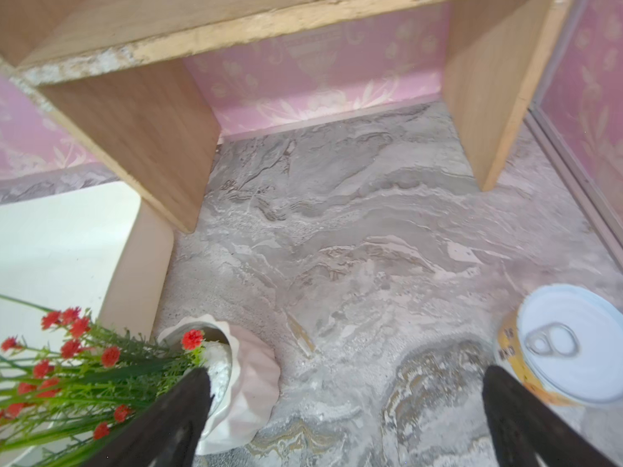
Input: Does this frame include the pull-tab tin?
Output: Yes.
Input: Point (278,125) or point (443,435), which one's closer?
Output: point (443,435)
